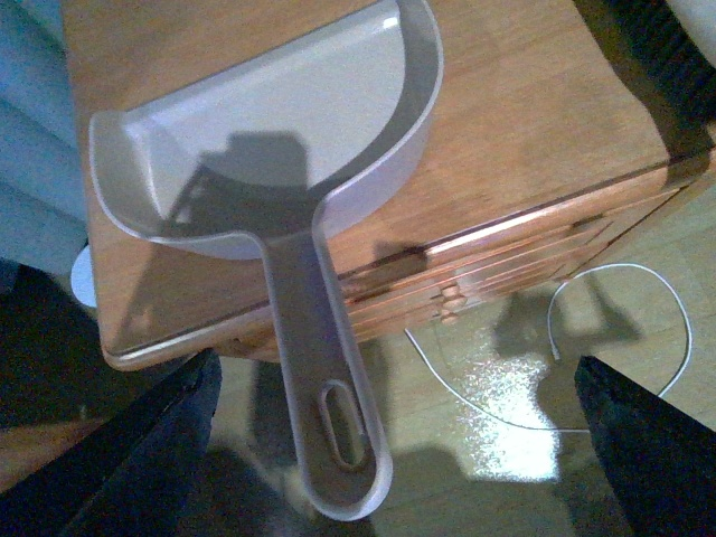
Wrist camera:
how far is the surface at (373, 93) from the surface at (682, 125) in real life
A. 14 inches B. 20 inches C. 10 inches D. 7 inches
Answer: D
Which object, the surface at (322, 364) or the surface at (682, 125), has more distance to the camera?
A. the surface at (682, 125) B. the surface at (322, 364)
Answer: A
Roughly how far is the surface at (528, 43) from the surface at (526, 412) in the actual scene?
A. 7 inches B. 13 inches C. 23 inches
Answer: C
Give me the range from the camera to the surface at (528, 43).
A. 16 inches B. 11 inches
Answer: B
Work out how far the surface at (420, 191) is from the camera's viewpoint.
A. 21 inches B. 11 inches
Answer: B
